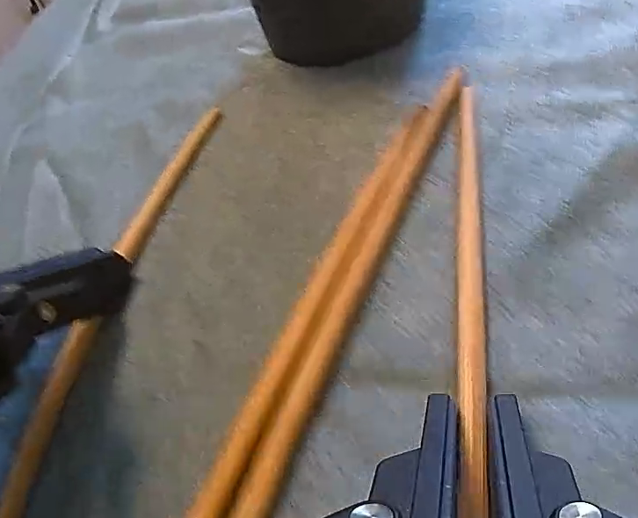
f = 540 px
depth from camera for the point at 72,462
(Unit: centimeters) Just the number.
15.4
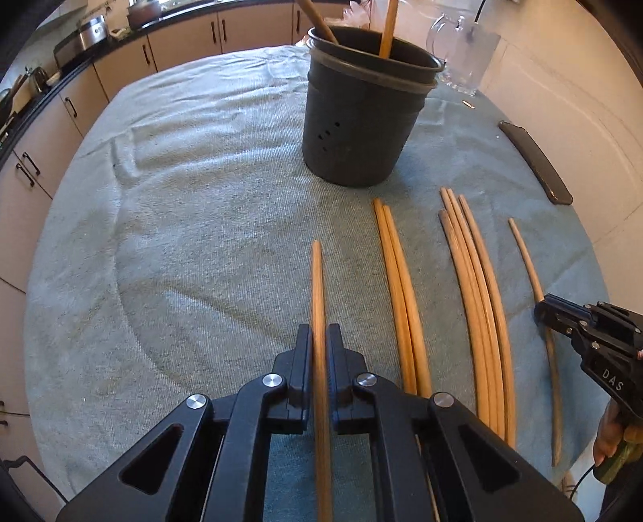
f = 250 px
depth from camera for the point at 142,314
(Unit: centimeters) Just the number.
12.2
